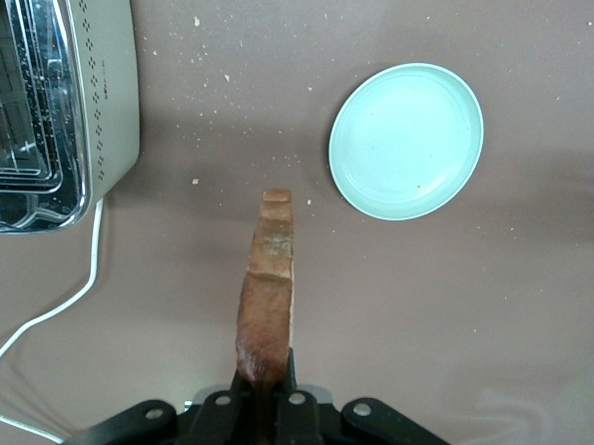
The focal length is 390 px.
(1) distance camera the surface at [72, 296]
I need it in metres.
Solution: 0.543 metres
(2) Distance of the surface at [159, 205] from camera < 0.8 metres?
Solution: yes
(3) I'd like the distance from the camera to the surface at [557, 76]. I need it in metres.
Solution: 0.493 metres
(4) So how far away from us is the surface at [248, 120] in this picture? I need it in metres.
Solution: 0.472 metres
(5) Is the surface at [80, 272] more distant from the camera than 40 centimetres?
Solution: yes
